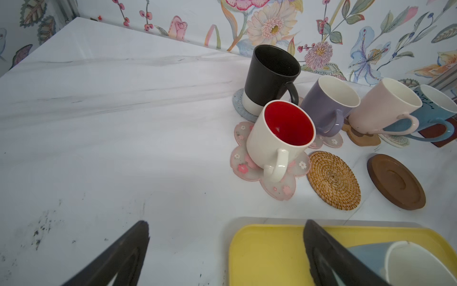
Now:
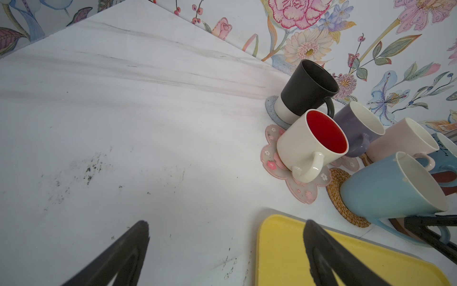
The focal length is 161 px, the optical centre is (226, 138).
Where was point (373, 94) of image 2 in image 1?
[352, 56]
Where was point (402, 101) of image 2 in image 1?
[385, 55]
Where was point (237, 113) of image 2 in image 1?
[201, 120]
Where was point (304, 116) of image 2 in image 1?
[263, 112]
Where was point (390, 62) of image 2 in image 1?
[362, 18]
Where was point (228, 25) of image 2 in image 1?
[183, 23]
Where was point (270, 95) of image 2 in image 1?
[237, 89]
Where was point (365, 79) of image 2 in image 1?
[340, 43]
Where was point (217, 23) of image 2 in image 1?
[171, 23]
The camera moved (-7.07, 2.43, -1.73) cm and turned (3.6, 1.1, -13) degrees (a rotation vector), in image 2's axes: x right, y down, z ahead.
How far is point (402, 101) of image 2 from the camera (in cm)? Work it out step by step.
Same point in image 1: (385, 55)
Lens distortion: small, but non-square pixels can throw off triangulation
Estimated depth ~ 57.7 cm
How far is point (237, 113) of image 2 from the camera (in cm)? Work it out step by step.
Same point in image 1: (201, 120)
Lens distortion: small
With the camera's turn undone = (201, 120) rotated by (-3.6, -1.1, 13) degrees = (202, 125)
Shift in x = 202 - 237 = -35 px
Pixels from centre = 202 - 226 = -24 px
Depth = (focal length * move right - pixels from centre * move ahead) / shift = (161 * (-7.07) - (-24) * (-1.73)) / (-35) = (-1138.27 - 41.52) / (-35) = -1179.79 / (-35) = 33.7 cm
